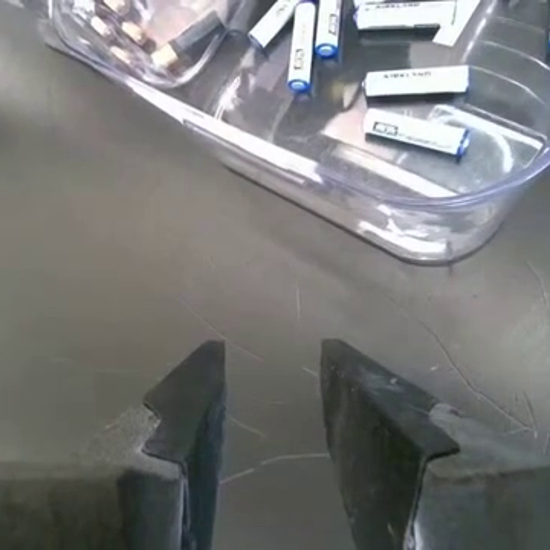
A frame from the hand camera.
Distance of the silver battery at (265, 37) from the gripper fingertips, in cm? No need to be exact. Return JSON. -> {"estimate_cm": 20}
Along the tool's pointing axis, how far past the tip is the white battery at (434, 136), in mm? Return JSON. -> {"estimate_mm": 119}
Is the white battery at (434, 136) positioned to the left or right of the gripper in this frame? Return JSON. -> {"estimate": "right"}
